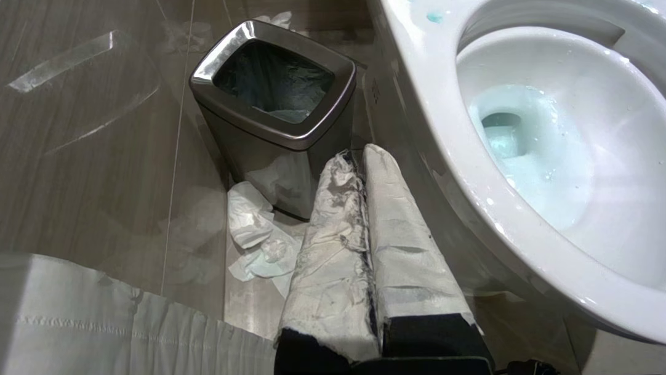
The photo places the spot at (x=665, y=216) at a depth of 0.480 metres.
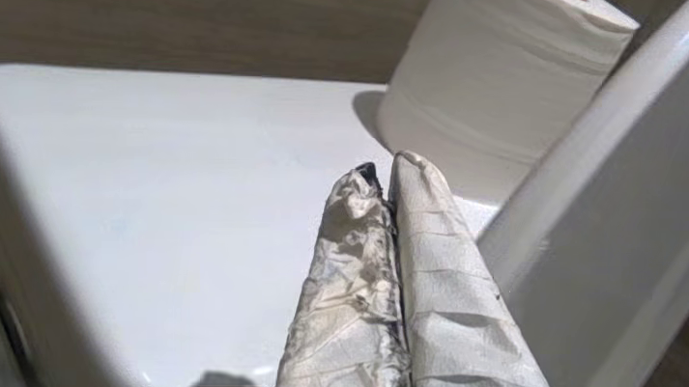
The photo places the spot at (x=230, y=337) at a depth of 0.210 metres.
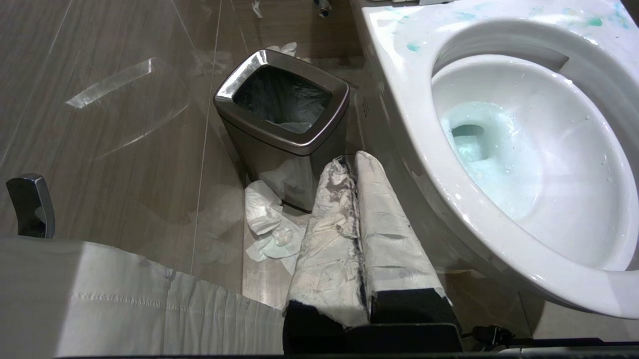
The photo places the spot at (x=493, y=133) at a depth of 0.634 metres.
